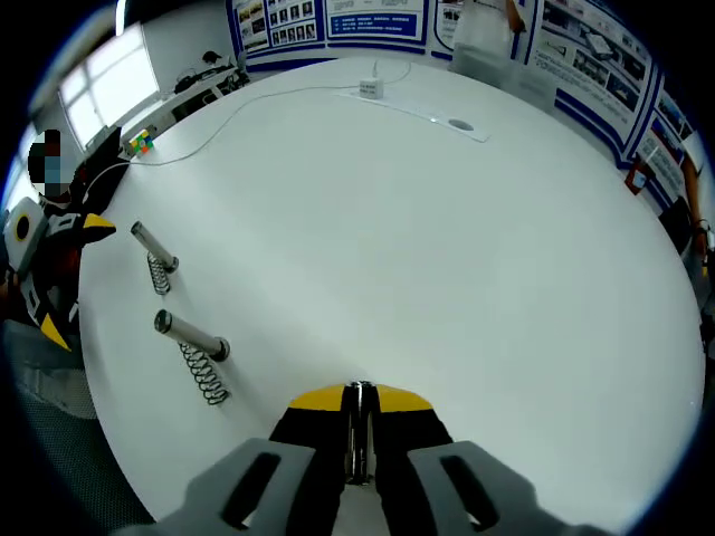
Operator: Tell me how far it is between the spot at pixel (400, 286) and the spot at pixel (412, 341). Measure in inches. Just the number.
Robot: 1.4
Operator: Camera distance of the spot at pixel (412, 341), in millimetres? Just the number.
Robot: 133
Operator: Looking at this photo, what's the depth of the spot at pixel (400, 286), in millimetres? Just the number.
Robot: 151
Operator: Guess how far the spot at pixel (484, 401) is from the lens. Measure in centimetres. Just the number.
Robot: 11.2
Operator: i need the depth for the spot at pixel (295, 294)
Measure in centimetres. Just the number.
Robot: 14.9
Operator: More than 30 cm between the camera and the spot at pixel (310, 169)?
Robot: No
